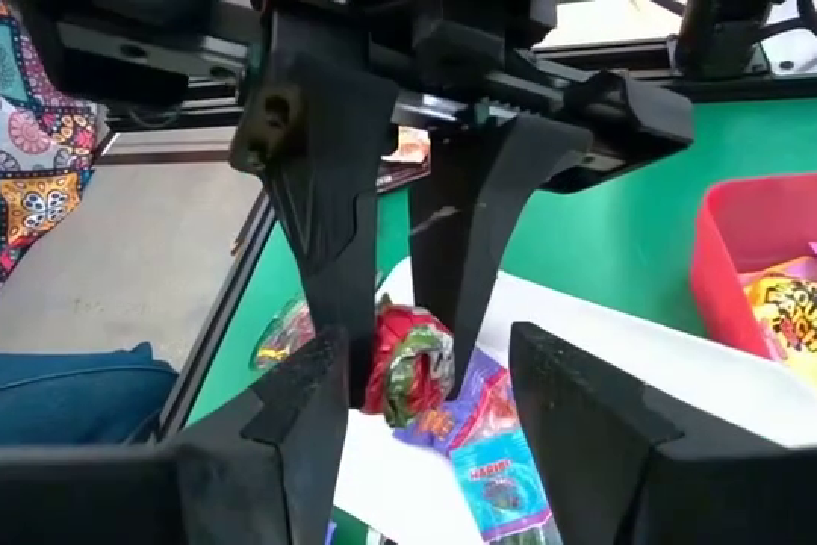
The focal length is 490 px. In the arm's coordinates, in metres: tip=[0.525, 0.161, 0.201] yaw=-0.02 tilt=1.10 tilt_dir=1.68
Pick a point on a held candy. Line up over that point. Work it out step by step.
Held candy: pixel (406, 364)
Spot straight below the gripper: (431, 378)
Offset right in the picture: about -0.006 m
Offset up in the picture: about 0.003 m
Picture right, in the arm's axes = (cos(yaw), sin(yaw)) = (cos(-0.02), sin(-0.02)) = (1.000, -0.020)
Picture up, in the arm's axes = (-sin(yaw), cos(yaw)) = (0.020, 1.000)
Move = offset right * picture right + offset up * picture up = -0.006 * (1.000, -0.020) + 0.003 * (0.020, 1.000) = (-0.006, 0.003) m
New position = tip + move = (0.525, 0.161) + (-0.006, 0.003) = (0.519, 0.164) m
Distance to move = sqrt((-0.006)^2 + 0.003^2) = 0.007 m
Already lined up (within 0.02 m)? 0.007 < 0.02, so yes
